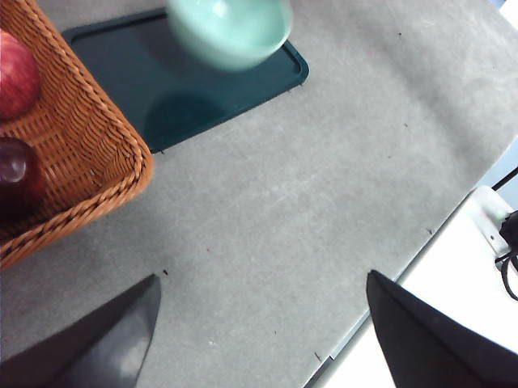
[INFO] Vertical direction from the gripper axis to the red apple at (20, 88) in wrist view: up
[INFO] the wicker basket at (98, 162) vs the bowl at (232, 34) nearest fingers: the wicker basket
[INFO] lateral and vertical gripper move to the dark teal tray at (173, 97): left: 101 mm, up: 30 mm
[INFO] the red apple at (20, 88) left/right of gripper: left
[INFO] range to the dark teal tray: 403 mm
[INFO] measured depth of the red apple at (20, 88): 288 mm
